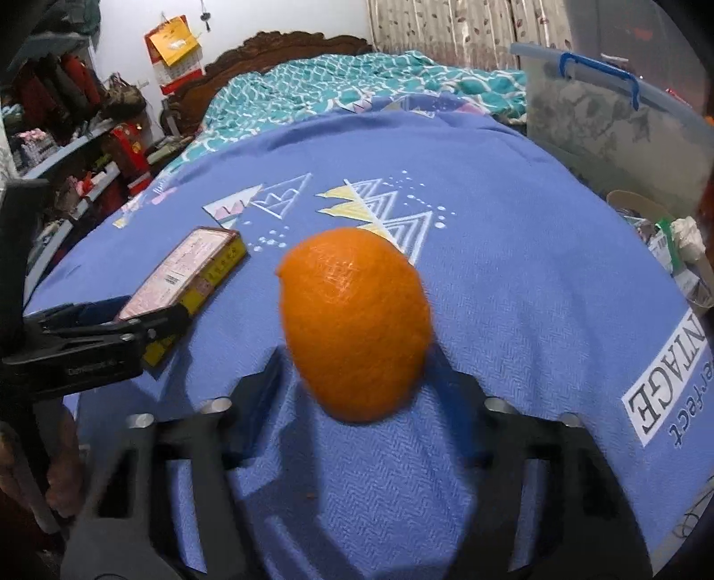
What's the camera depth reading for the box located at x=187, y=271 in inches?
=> 6.7 inches
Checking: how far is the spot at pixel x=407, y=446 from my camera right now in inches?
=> 4.0 inches
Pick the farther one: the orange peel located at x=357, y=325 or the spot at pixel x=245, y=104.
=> the spot at pixel x=245, y=104
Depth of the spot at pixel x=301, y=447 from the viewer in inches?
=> 4.2 inches
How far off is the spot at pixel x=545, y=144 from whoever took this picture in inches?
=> 15.7 inches
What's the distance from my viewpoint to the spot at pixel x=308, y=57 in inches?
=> 62.2 inches
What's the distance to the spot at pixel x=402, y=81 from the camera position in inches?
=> 35.3 inches
